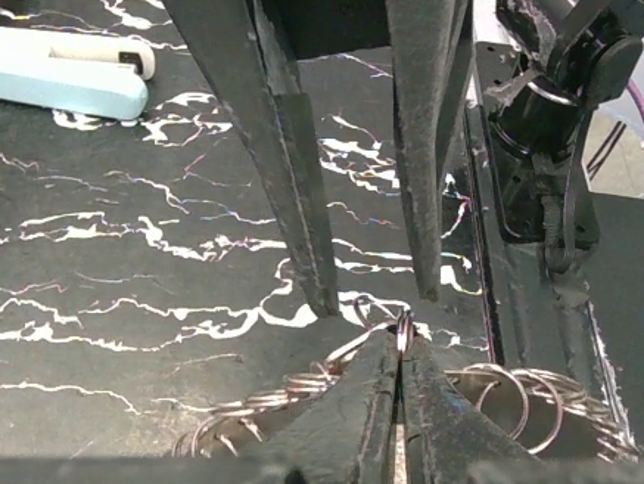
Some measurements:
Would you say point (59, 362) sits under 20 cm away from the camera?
nope
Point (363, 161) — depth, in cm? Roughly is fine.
Close to 44 cm.
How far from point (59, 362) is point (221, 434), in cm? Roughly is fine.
9 cm or so.
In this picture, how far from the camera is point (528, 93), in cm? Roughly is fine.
Estimated at 41 cm.
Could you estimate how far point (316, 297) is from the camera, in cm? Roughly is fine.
Depth: 15 cm.
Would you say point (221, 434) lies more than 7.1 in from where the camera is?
yep
